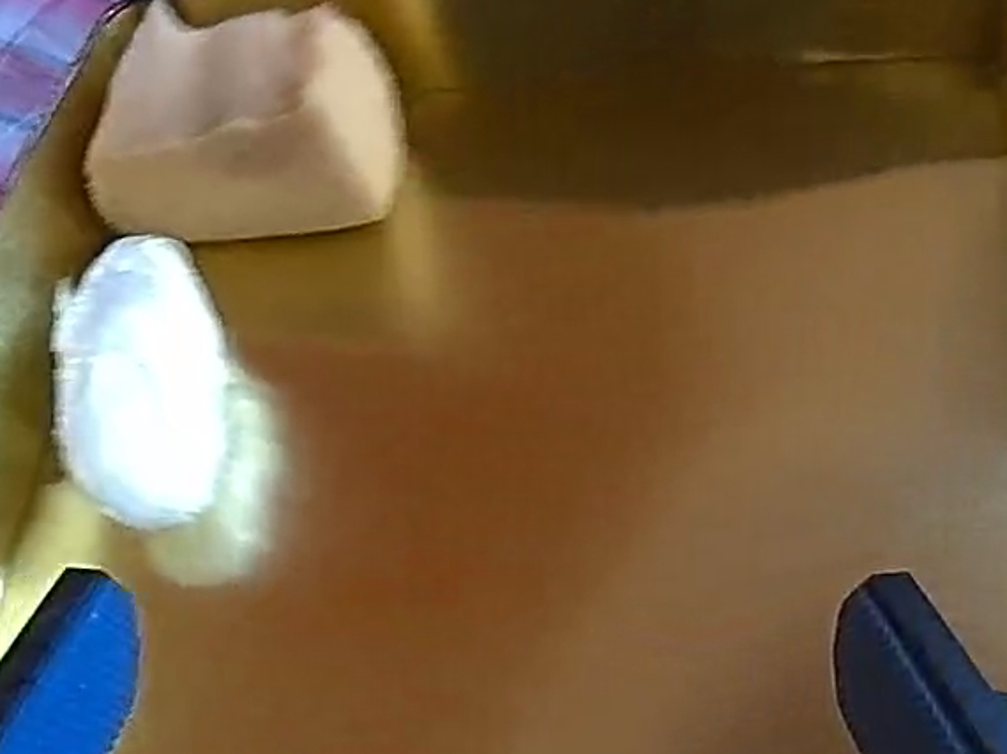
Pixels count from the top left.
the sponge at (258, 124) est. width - 83 mm
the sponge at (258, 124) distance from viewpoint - 266 mm
